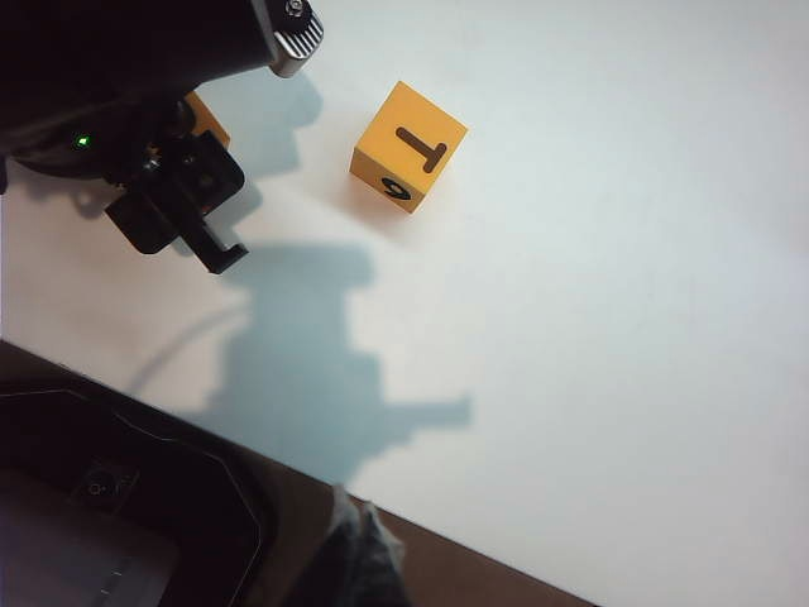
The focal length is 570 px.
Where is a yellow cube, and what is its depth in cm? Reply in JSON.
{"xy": [411, 139], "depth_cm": 34.2}
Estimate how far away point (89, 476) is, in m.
0.919
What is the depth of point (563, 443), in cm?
39.9
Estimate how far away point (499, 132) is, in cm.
40.6
